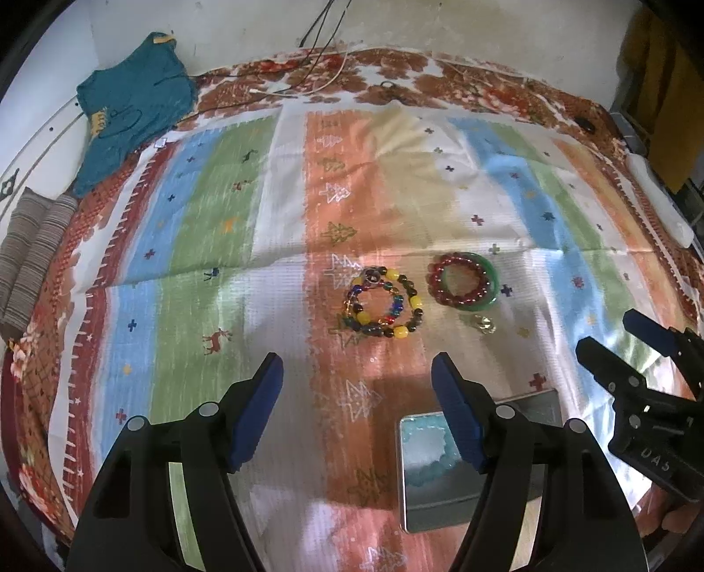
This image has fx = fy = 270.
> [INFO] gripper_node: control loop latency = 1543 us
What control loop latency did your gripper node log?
1543 us
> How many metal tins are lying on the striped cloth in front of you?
There is one metal tin on the striped cloth.
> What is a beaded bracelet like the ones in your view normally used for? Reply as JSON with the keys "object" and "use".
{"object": "beaded bracelet", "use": "worn around the wrist as jewelry"}
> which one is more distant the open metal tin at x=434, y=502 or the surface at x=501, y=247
the surface at x=501, y=247
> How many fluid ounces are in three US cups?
Three US cups equal 24 US fluid ounces.
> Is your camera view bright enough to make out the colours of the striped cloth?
Yes, the scene is lit well enough that the coloured stripes are easy to see.
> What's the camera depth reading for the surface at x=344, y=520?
7 in
